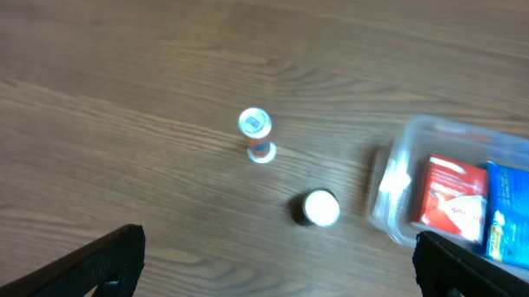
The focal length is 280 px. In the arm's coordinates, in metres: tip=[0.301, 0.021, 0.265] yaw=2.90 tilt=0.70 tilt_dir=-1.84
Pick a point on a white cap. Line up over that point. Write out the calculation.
White cap: pixel (321, 205)
Spot straight below the gripper: (274, 220)
Offset right in the image ≈ 0.042 m
Offset up in the image ≈ 0.016 m
Image right, in the arm's axes = (cos(yaw), sin(yaw)) = (cos(2.90), sin(2.90)) = (-0.971, 0.239)
Image up, in the arm's axes = (-sin(yaw), cos(yaw)) = (-0.239, -0.971)
Move = offset right × image right + offset up × image up = 0.042 × (-0.971, 0.239) + 0.016 × (-0.239, -0.971) = (-0.045, -0.005) m
New position = tip + move = (0.301, 0.021) + (-0.045, -0.005) = (0.256, 0.016) m
Distance to move = √((-0.045)² + (-0.005)²) = 0.045 m
Lined up before moving (within 0.02 m)? 0.045 ≥ 0.02, so no
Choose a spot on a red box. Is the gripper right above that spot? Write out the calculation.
Red box: pixel (454, 198)
Spot straight below the gripper: (274, 220)
Offset right in the image ≈ 0.216 m
Offset up in the image ≈ 0.026 m
Image right, in the arm's axes = (cos(yaw), sin(yaw)) = (cos(2.90), sin(2.90)) = (-0.971, 0.239)
Image up, in the arm's axes = (-sin(yaw), cos(yaw)) = (-0.239, -0.971)
Move = offset right × image right + offset up × image up = 0.216 × (-0.971, 0.239) + 0.026 × (-0.239, -0.971) = (-0.216, 0.026) m
New position = tip + move = (0.301, 0.021) + (-0.216, 0.026) = (0.085, 0.047) m
Distance to move = √((-0.216)² + 0.026²) = 0.218 m
Lined up (within 0.02 m)? 0.218 ≥ 0.02, so no
